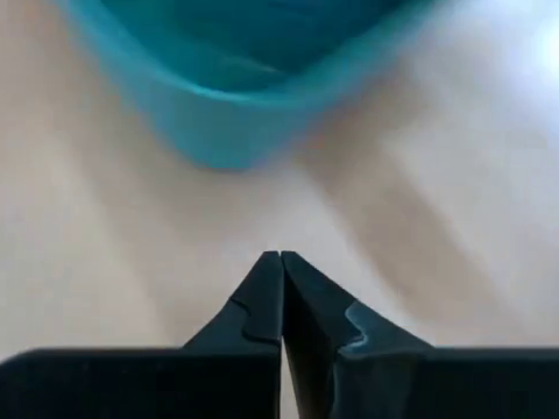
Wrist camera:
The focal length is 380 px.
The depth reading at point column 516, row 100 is 231 mm.
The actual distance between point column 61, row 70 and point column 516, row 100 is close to 253 mm.
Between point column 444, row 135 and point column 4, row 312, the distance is 227 mm.
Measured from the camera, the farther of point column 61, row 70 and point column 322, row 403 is point column 61, row 70.
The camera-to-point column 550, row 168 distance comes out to 219 mm.
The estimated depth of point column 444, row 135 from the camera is 212 mm.
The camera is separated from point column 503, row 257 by 194 mm.
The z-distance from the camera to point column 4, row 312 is 142 mm.
